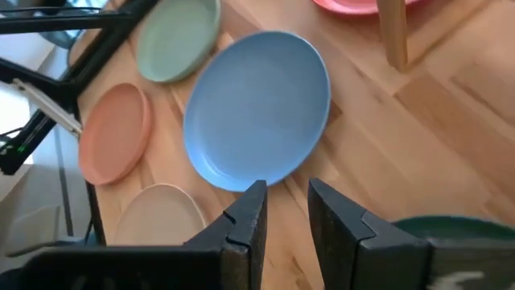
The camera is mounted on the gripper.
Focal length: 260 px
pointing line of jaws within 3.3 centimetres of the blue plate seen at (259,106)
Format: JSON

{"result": true}

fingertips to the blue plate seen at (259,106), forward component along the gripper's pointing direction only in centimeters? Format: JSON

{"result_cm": 23.1}

